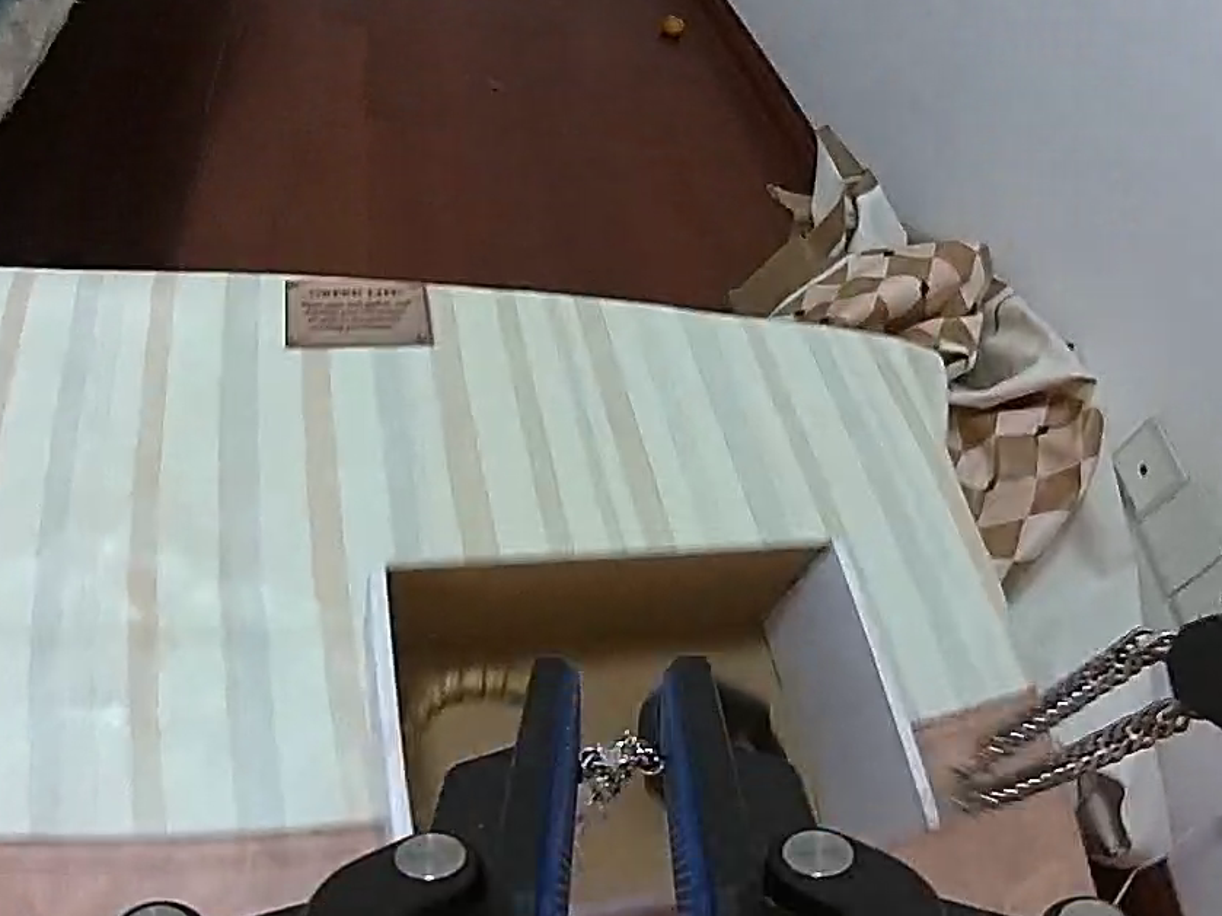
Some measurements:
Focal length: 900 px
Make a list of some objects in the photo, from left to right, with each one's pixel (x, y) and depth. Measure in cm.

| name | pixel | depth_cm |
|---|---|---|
| white open box | [785, 626] | 37.3 |
| checkered cloth | [1026, 427] | 84.7 |

